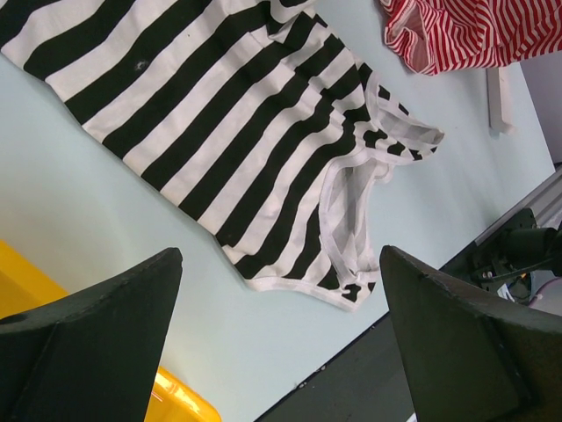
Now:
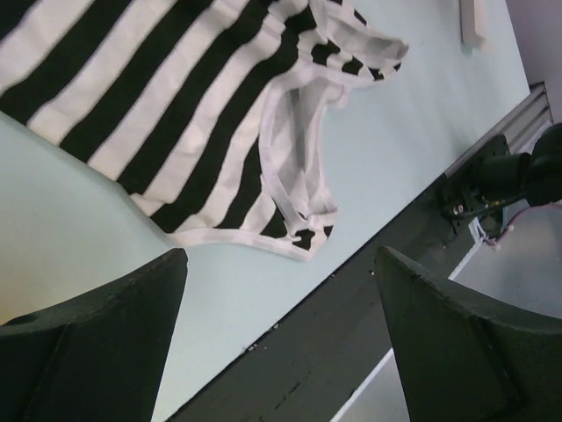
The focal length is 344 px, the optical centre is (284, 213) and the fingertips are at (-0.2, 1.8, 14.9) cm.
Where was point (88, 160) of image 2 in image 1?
[198, 218]
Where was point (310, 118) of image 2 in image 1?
[361, 190]
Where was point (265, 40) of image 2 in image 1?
[331, 130]
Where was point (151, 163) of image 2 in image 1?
[241, 223]
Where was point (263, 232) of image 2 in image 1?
[320, 284]
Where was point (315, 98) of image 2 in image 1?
[366, 175]
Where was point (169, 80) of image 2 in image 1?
[258, 159]
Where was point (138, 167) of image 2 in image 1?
[231, 225]
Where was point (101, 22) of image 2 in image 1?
[214, 116]
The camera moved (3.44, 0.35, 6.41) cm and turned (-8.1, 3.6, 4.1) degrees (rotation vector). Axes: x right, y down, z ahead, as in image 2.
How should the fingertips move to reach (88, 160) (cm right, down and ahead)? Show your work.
In image 1: (198, 218)
Lens distortion: small
Without the rotation = (198, 218) rotated by (8.1, -3.6, -4.1) degrees = (173, 176)
Parallax in x = 173 - 88 = 85 px
Pixels from centre = 173 - 284 = -111 px
Depth = (focal length * move right - pixels from centre * move ahead) / parallax = (344 * 3.44 - (-111) * 6.41) / 85 = (1183.36 - (-711.51)) / 85 = 1894.87 / 85 = 22.3 cm
Right of the camera ~ -12.9 cm
Down from the camera ~ -3.5 cm
From the fingertips = (right, down, depth) - fingertips = (-12.9, -3.5, 22.3) - (-0.2, 1.8, 14.9) = (-12.7, -5.3, 7.4) cm
Is that point where the fingertips would close? no
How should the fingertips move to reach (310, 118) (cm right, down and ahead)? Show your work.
In image 1: (361, 190)
Lens distortion: small
Without the rotation = (361, 190) rotated by (8.1, -3.6, -4.1) degrees = (336, 136)
Parallax in x = 336 - 310 = 26 px
Pixels from centre = 336 - 284 = 52 px
Depth = (focal length * move right - pixels from centre * move ahead) / parallax = (344 * 3.44 - 52 * 6.41) / 26 = (1183.36 - 333.32) / 26 = 850.04 / 26 = 32.7 cm
Right of the camera = (x - centre x) * depth / focal length = (310 - 284) * 32.7 / 344 = 2.5 cm
Down from the camera = (y - centre y) * depth / focal length = (118 - 213) * 32.7 / 344 = -9.0 cm
From the fingertips = (right, down, depth) - fingertips = (2.5, -9.0, 32.7) - (-0.2, 1.8, 14.9) = (2.7, -10.8, 17.8) cm
Is that point where the fingertips would close? no
